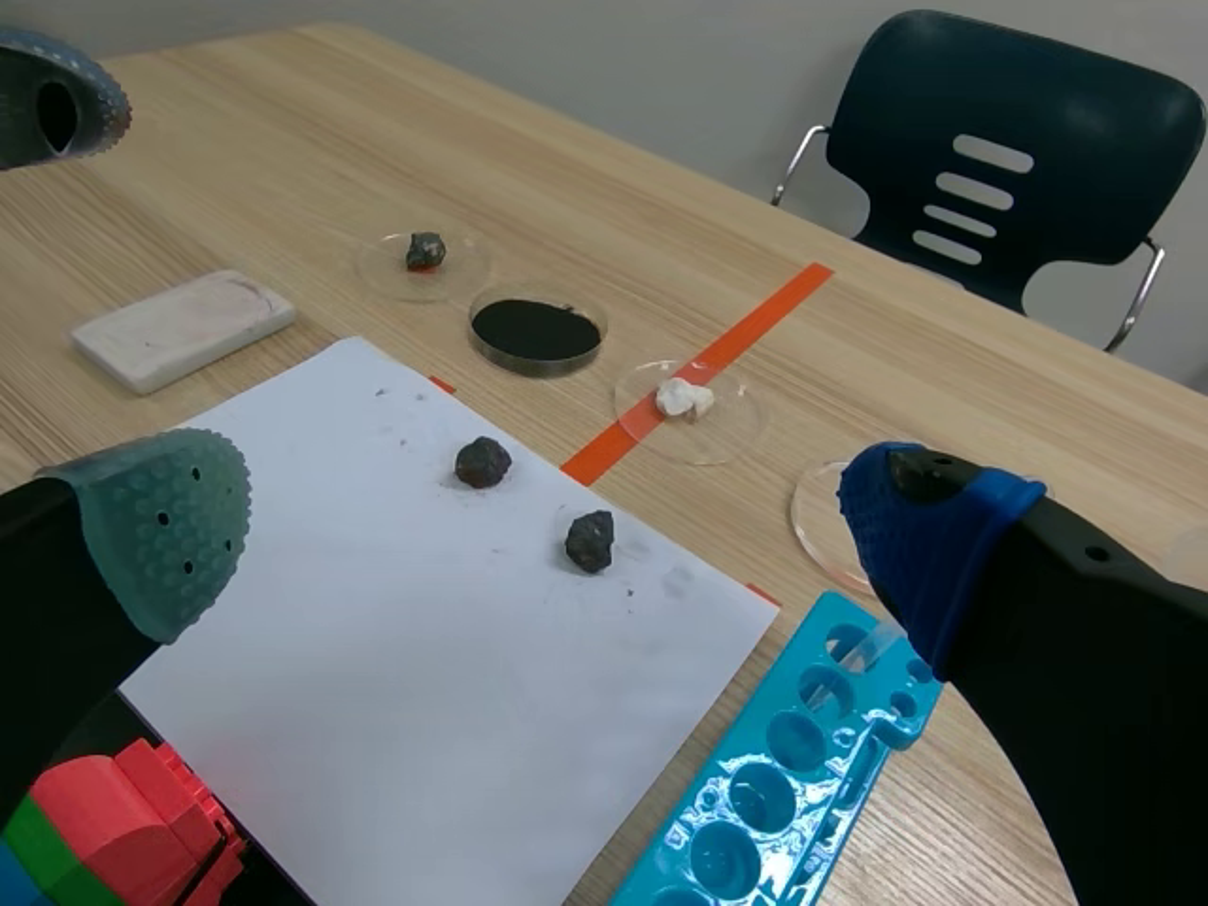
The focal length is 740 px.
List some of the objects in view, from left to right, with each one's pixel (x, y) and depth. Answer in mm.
red plastic block: [93, 806]; 218 mm
red plastic block: [150, 772]; 231 mm
white rectangular block: [155, 342]; 416 mm
red plastic block: [184, 774]; 239 mm
clear petri dish: [380, 263]; 519 mm
dark rock: [425, 250]; 509 mm
white paper sheet: [435, 665]; 311 mm
dark rock: [482, 463]; 375 mm
black powder: [523, 329]; 476 mm
clear petri dish: [525, 329]; 476 mm
dark rock: [587, 544]; 349 mm
white rock: [676, 397]; 439 mm
clear petri dish: [737, 421]; 451 mm
blue test tube rack: [772, 808]; 220 mm
clear petri dish: [818, 523]; 398 mm
black chair: [984, 155]; 1069 mm

